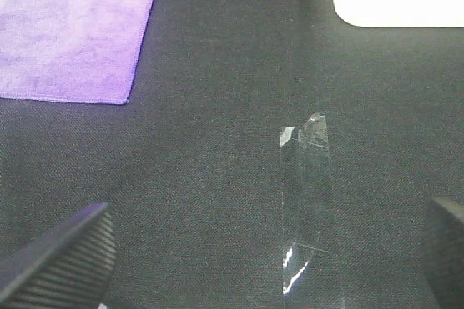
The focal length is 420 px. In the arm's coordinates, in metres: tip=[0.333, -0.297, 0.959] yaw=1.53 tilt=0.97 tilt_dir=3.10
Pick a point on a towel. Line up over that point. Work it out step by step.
Towel: at (75, 16)
Going straight down, the gripper lands: below the image
Gap right in the image ≈ -0.206 m
Gap up in the image ≈ 0.324 m
Image right, in the arm's axes = (cos(yaw), sin(yaw)) = (cos(1.53), sin(1.53)) = (0.041, 0.999)
Image up, in the arm's axes = (-sin(yaw), cos(yaw)) = (-0.999, 0.041)
Move = gap right * image right + gap up * image up = -0.206 * (0.041, 0.999) + 0.324 * (-0.999, 0.041) = (-0.332, -0.193) m
Target = tip + move = (0.333, -0.297) + (-0.332, -0.193) = (0.001, -0.490) m
Distance to move = sqrt((-0.332)^2 + (-0.193)^2) = 0.384 m
Lined up to begin with (within 0.02 m)? 0.384 >= 0.02, so no
